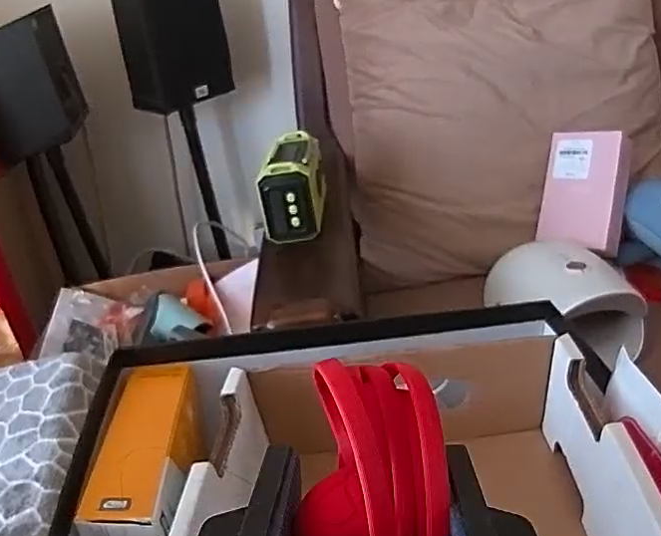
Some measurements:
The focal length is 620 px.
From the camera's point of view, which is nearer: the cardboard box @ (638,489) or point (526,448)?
The cardboard box @ (638,489).

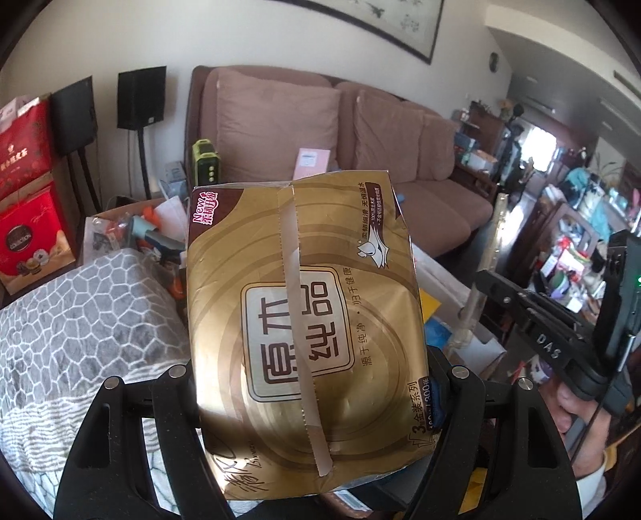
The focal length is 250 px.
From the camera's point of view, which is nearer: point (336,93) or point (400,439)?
Point (400,439).

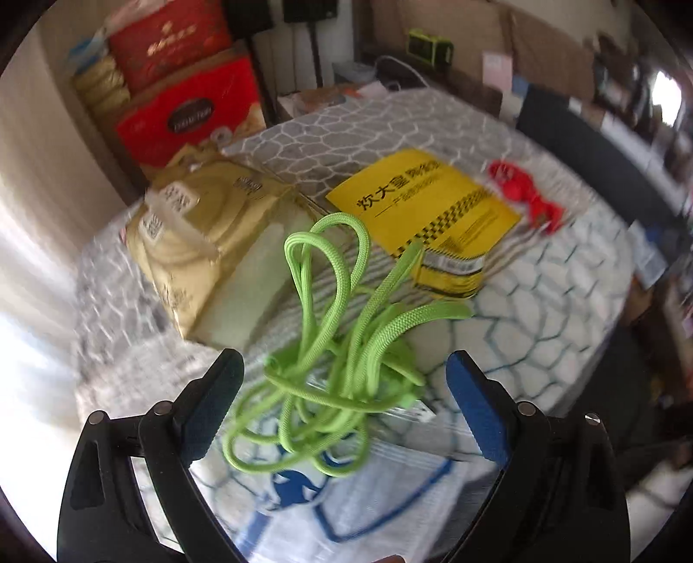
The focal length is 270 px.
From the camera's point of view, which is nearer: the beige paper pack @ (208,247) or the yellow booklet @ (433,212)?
The beige paper pack.

